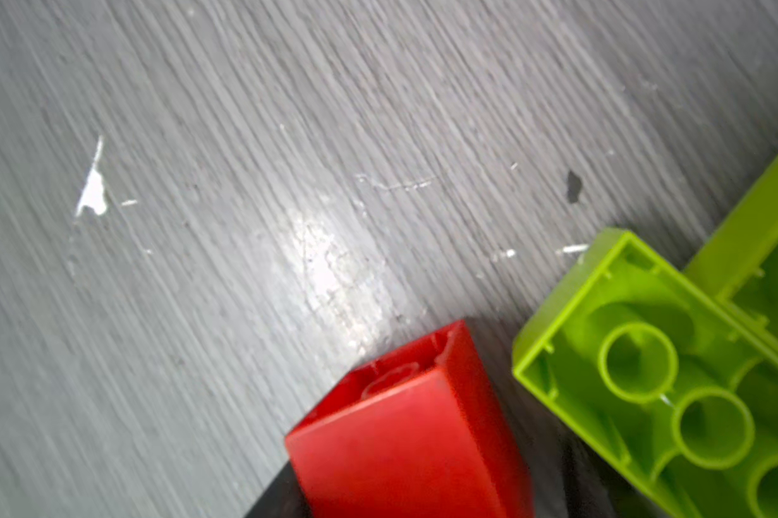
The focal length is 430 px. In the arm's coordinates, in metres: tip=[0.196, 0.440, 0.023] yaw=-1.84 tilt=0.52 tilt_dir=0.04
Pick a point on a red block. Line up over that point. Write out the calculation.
Red block: pixel (406, 459)
Spot straight below the gripper: (447, 452)
Gap right in the picture ~ -0.002 m
Gap up in the picture ~ 0.012 m
Picture right, in the arm's axes = (cos(yaw), sin(yaw)) = (cos(-1.84), sin(-1.84)) = (-0.266, -0.964)
Picture up, in the arm's axes = (-sin(yaw), cos(yaw)) = (0.964, -0.266)
Move = gap right * picture right + gap up * picture up = -0.002 * (-0.266, -0.964) + 0.012 * (0.964, -0.266) = (0.012, -0.001) m
New position = tip + move = (0.196, 0.440) + (0.012, -0.001) = (0.208, 0.439) m
Distance to move = sqrt(0.012**2 + (-0.001)**2) = 0.012 m
Lined up before moving (within 0.02 m)? 0.012 < 0.02, so yes
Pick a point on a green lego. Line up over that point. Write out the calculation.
Green lego: pixel (709, 422)
Spot straight below the gripper: (447, 452)
Gap right in the picture ~ 0.050 m
Gap up in the picture ~ 0.014 m
Picture right, in the arm's axes = (cos(yaw), sin(yaw)) = (cos(-1.84), sin(-1.84)) = (-0.266, -0.964)
Picture up, in the arm's axes = (-sin(yaw), cos(yaw)) = (0.964, -0.266)
Move = gap right * picture right + gap up * picture up = 0.050 * (-0.266, -0.964) + 0.014 * (0.964, -0.266) = (0.000, -0.052) m
New position = tip + move = (0.196, 0.440) + (0.000, -0.052) = (0.196, 0.388) m
Distance to move = sqrt(0.000**2 + (-0.052)**2) = 0.052 m
Lined up before moving (within 0.02 m)? 0.052 >= 0.02, so no
